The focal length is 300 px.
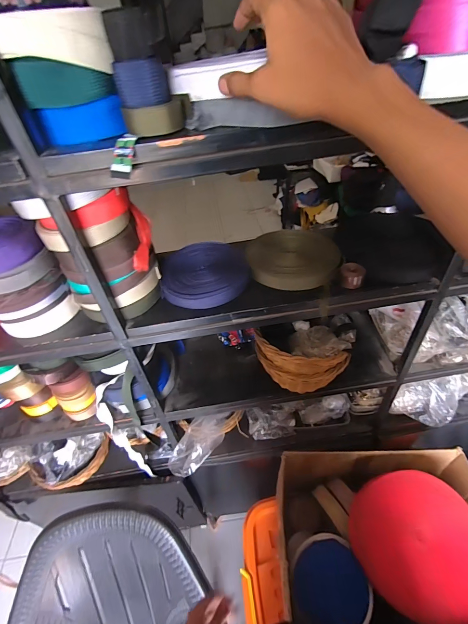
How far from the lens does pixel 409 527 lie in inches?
25.15

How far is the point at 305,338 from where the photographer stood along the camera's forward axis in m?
0.65

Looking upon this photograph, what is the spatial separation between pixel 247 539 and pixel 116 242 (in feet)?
3.06

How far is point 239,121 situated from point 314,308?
296mm

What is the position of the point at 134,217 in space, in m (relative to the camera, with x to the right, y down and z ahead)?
(-0.155, -0.147, 0.472)

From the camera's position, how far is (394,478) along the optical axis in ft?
2.26

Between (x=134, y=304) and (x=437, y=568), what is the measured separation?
0.77m

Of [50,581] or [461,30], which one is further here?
[50,581]

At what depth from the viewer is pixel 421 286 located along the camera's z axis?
51.6 cm

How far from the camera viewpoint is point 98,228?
419 mm

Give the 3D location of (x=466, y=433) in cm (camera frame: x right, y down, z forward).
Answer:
(93.1, 48.4, 121.1)

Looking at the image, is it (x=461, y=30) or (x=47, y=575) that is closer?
(x=461, y=30)

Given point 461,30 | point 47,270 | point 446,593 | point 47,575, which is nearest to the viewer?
point 461,30

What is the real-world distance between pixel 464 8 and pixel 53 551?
1.23m

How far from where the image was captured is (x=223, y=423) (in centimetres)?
79.5

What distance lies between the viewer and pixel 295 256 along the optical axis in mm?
558

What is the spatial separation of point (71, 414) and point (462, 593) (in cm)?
85.3

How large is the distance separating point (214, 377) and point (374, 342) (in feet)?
1.39

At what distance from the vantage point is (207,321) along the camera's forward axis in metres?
0.53

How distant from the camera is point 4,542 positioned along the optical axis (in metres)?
1.27

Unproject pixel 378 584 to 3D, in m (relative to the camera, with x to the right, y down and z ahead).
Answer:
(0.284, 0.536, 0.597)

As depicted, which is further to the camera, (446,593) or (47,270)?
(446,593)

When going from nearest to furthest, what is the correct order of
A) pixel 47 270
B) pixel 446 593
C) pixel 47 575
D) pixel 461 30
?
pixel 461 30
pixel 47 270
pixel 446 593
pixel 47 575
